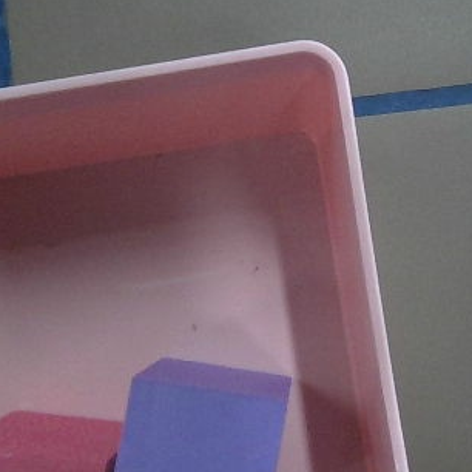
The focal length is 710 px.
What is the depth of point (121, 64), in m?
0.35
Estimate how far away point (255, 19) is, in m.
0.35
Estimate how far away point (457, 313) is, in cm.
34.1
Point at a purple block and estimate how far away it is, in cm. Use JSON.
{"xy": [198, 461], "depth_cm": 27.1}
